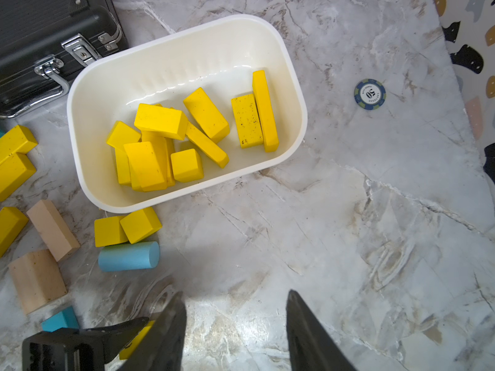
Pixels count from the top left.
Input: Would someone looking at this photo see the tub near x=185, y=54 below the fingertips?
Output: No.
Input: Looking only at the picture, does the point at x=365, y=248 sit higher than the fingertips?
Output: Yes.
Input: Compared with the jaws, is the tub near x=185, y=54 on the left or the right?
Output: Left.
